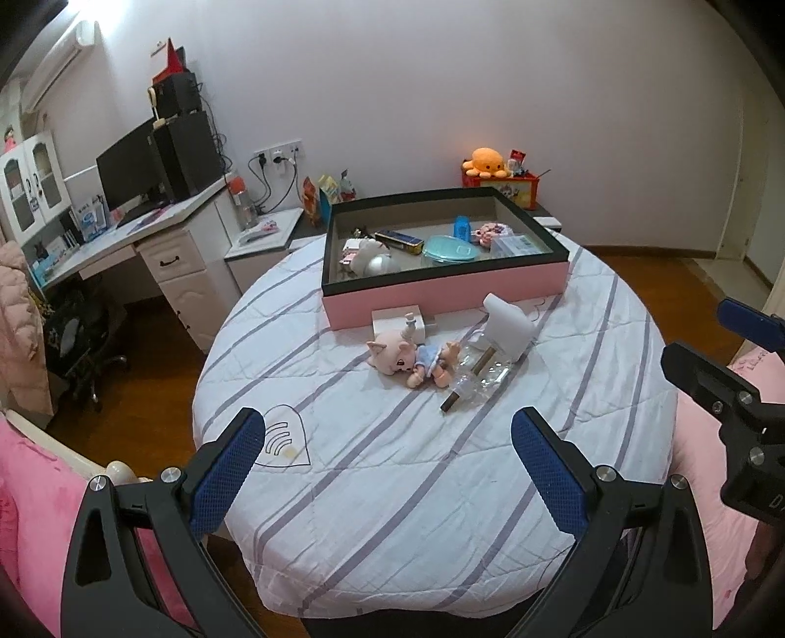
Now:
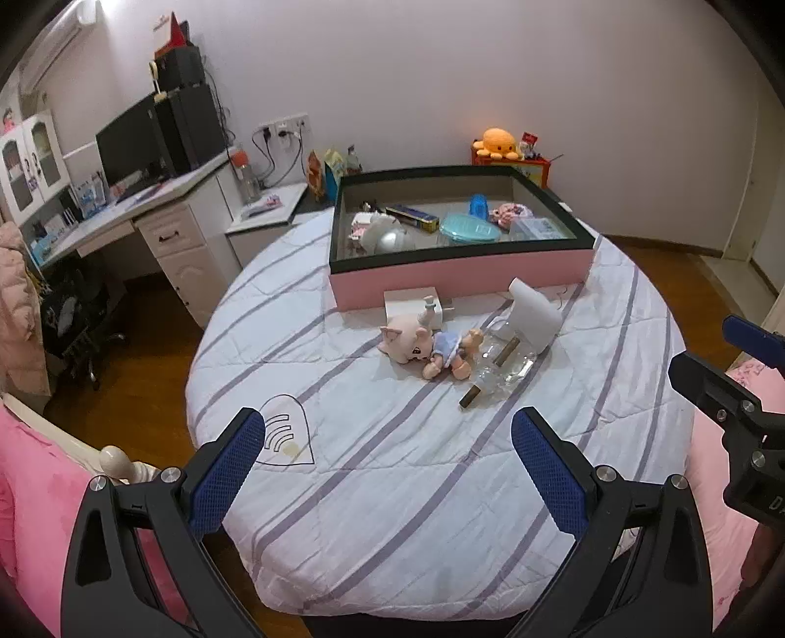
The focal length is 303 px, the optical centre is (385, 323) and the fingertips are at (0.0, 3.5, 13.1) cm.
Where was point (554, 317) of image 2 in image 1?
[527, 328]
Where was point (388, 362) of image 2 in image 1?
[376, 374]
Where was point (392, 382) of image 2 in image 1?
[380, 391]
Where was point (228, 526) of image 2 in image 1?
[230, 525]
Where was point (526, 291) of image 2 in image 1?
[500, 305]
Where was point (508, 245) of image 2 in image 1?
[486, 263]
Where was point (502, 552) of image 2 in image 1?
[482, 542]
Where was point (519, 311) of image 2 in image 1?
[494, 323]
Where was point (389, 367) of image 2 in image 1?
[376, 379]
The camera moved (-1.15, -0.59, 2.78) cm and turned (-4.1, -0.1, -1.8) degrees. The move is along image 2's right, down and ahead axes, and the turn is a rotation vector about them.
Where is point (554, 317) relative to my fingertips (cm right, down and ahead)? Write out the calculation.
Match in image 1: (527, 328)
Lens distortion: too large to triangulate
Depth by eye ≈ 21.7 cm
Right of the camera ≈ 13.6 cm
Down from the camera ≈ -0.4 cm
From the fingertips = (right, down, depth) − fingertips = (13.6, -0.4, 21.7) − (0.0, 3.5, 13.1) = (13.6, -3.9, 8.6) cm
If I closed now, would that point be between the fingertips? no
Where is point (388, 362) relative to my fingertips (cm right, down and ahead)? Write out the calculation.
Match in image 1: (376, 374)
Lens distortion: small
With the camera's turn undone = (376, 374) rotated by (4.1, 0.1, 1.8) degrees = (375, 352)
Parallax in x = 375 − 388 = -13 px
Pixels from centre = 375 − 385 = -10 px
Depth = (focal length × move right − pixels from centre × move ahead) / parallax = (303 × (-1.15) − (-10) × 2.78) / (-13) = (-348.45 − (-27.8)) / (-13) = -320.65 / (-13) = 24.7 cm
Right of the camera = (x − centre x) × depth / focal length = (388 − 385) × 24.7 / 303 = 0.2 cm
Down from the camera = (y − centre y) × depth / focal length = (362 − 323) × 24.7 / 303 = 3.2 cm
From the fingertips = (right, down, depth) − fingertips = (0.2, 3.2, 24.7) − (0.0, 3.5, 13.1) = (0.2, -0.3, 11.6) cm
If I closed now, would that point be between the fingertips? no
